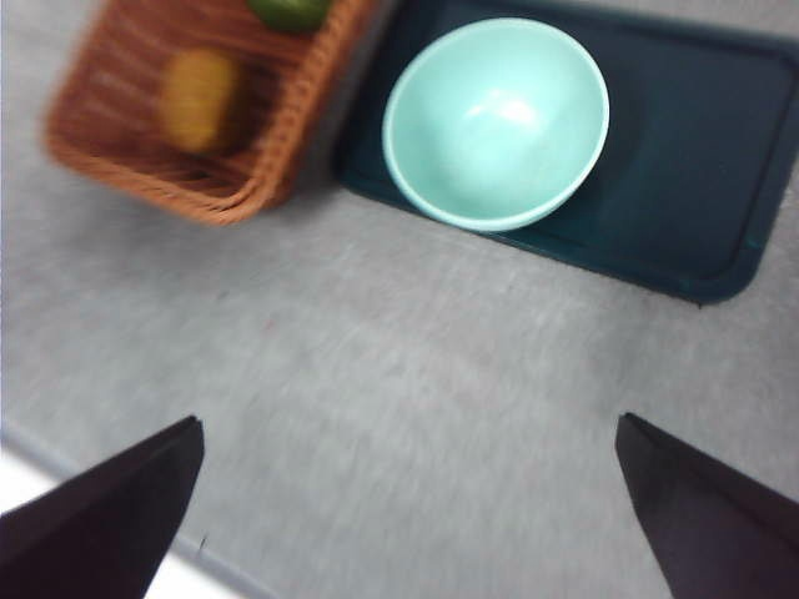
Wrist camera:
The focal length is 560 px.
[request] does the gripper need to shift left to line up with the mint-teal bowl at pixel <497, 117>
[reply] no
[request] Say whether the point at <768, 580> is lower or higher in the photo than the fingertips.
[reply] lower
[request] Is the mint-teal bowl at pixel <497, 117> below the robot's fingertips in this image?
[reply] no
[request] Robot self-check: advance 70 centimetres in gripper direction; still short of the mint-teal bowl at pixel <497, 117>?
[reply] no
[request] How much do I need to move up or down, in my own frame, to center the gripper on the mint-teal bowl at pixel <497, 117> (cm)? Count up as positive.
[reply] 5.0
